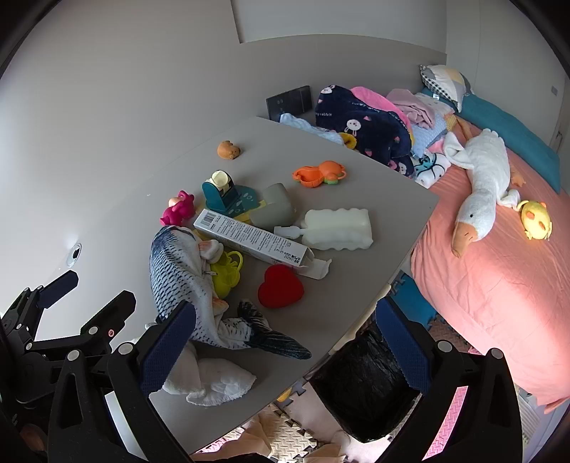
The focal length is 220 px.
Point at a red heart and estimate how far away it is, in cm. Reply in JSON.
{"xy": [281, 288], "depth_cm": 22.0}
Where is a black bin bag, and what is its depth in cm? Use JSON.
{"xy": [363, 388], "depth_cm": 67.5}
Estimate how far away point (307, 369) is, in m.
0.186
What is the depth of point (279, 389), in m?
0.176
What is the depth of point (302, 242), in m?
0.261
